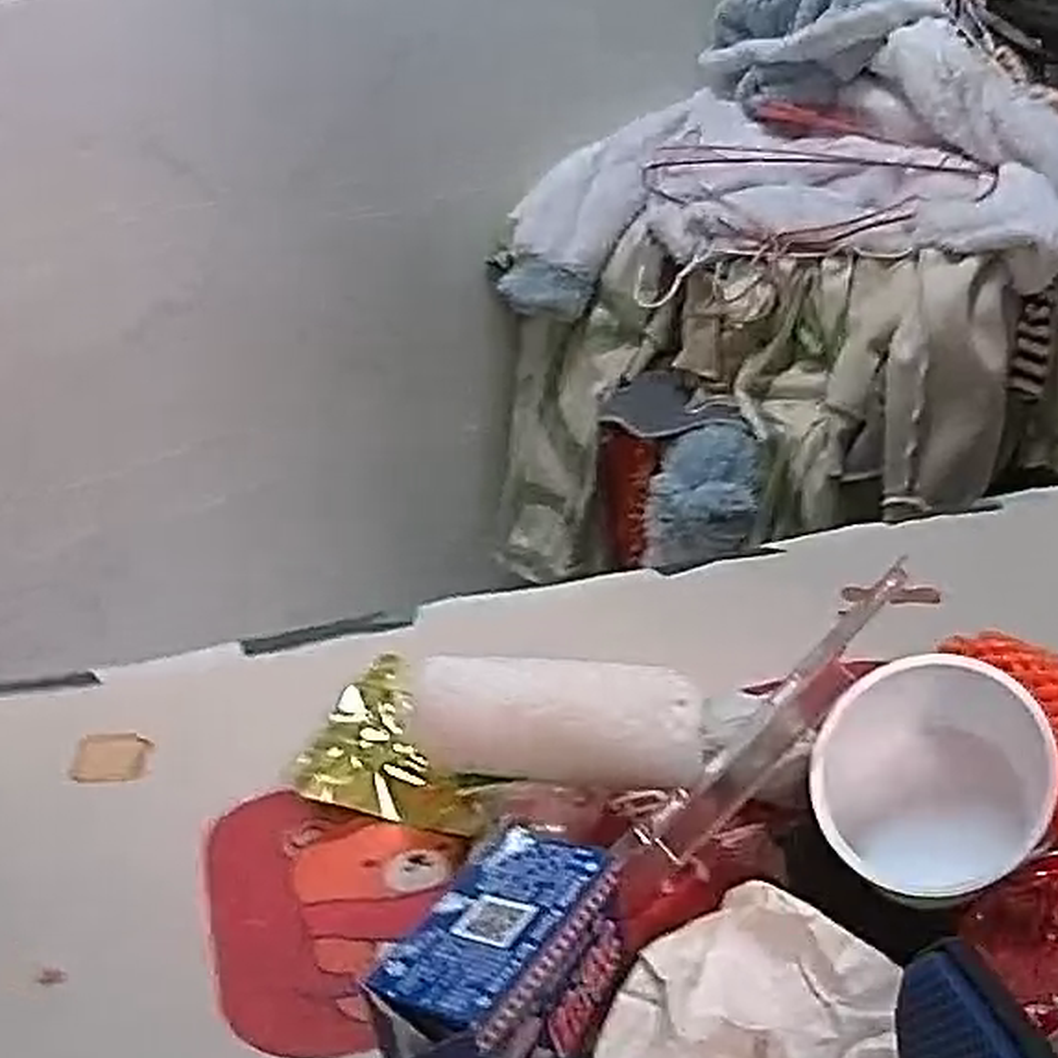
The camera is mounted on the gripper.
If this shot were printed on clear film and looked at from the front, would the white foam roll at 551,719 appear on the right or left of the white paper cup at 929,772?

left

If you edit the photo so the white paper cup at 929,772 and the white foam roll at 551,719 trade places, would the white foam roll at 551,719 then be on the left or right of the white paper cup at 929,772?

right

